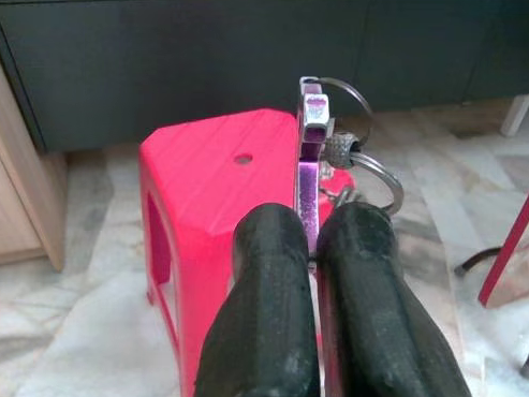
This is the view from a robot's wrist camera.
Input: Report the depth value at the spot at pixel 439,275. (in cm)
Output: ~105.3cm
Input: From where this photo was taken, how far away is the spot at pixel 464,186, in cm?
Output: ~132.4cm
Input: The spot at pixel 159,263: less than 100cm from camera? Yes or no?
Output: yes
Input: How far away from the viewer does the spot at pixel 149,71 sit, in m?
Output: ~0.960m
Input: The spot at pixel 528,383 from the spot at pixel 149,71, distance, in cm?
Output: ~103.0cm
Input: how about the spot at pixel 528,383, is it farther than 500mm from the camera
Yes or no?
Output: yes
